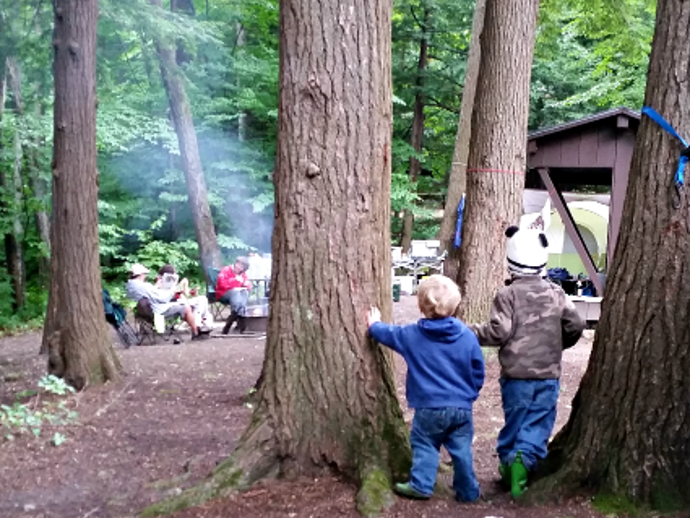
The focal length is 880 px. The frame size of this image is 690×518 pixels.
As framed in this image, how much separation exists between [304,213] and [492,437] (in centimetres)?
311

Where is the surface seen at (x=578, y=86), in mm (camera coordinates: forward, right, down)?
(28262, 7482, -5500)

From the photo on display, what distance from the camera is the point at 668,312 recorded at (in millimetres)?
4236

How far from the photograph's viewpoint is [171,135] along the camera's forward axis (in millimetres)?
23274

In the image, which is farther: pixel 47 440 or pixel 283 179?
pixel 47 440

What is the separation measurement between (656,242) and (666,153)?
1.44 feet

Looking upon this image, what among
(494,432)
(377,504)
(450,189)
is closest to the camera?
(377,504)

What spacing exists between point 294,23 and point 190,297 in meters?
10.2

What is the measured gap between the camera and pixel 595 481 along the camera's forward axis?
448 cm

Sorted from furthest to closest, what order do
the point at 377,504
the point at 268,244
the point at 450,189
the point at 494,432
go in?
the point at 268,244 → the point at 450,189 → the point at 494,432 → the point at 377,504

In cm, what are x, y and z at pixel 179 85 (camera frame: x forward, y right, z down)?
(1968, -362, -380)

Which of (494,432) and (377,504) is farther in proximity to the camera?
(494,432)

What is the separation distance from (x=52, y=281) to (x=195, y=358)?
8.43 feet

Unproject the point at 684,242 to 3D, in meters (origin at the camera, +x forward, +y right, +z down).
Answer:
(4.19, 1.63, -0.08)

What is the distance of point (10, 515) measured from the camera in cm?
530

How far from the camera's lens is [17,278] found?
2260cm

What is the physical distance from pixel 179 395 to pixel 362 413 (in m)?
4.67

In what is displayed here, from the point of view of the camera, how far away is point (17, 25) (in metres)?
13.3

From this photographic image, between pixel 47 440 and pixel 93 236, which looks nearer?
pixel 47 440

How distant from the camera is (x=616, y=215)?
14.0 metres

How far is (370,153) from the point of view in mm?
4739

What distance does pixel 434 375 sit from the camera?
4.62m

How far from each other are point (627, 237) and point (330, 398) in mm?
1749
